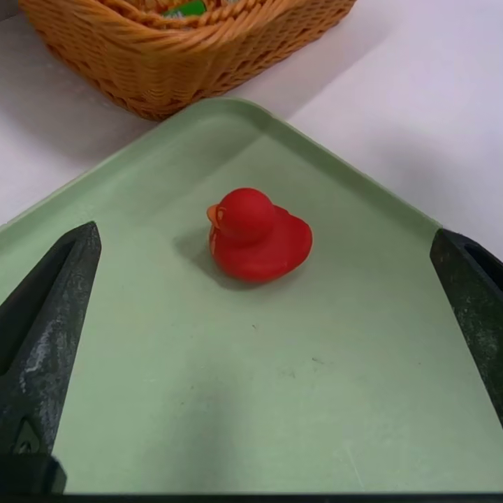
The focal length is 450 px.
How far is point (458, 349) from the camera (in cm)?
22.3
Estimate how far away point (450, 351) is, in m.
0.223
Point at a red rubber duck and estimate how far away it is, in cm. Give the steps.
Pixel: (260, 238)
Endpoints: (208, 208), (295, 268)
Apparent size = √((295 - 208)² + (268 - 208)²) = 106 px
Physical size ≈ 5.1 cm
Distance = focal length · physical size / apparent size = 450 · 5.1 / 106 = 21.7 cm
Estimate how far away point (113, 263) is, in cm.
22.8
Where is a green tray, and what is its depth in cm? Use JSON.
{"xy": [294, 385], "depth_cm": 20.4}
